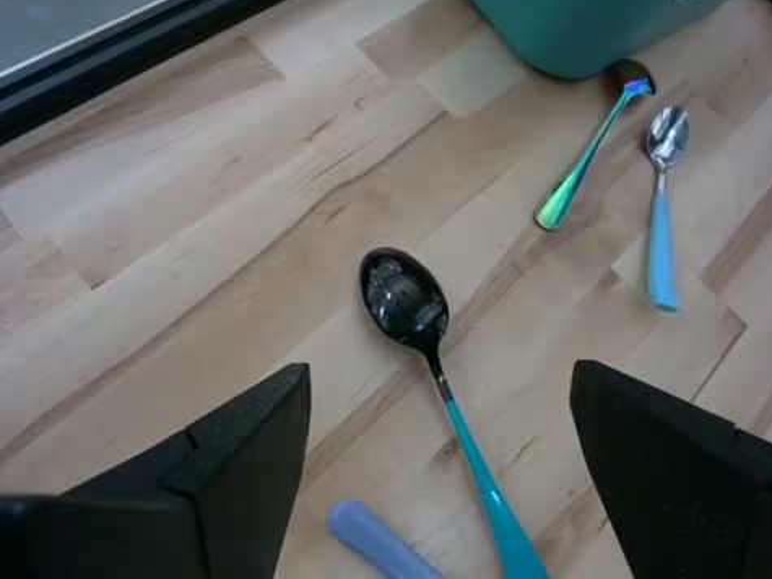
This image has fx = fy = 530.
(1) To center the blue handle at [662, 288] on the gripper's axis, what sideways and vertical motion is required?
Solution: Right: 14.7 centimetres / down: 4.9 centimetres
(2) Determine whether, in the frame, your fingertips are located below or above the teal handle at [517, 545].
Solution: Above
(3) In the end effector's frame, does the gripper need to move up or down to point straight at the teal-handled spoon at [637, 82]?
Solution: Up
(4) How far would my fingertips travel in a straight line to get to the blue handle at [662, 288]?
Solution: ~24.9 centimetres
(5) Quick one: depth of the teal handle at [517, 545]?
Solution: ~25.1 centimetres
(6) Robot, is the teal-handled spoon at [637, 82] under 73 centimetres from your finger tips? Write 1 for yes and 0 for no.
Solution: 1
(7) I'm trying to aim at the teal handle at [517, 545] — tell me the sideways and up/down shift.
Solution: Right: 4.8 centimetres / down: 14.5 centimetres
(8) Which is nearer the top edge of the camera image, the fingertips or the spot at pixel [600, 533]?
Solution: The fingertips
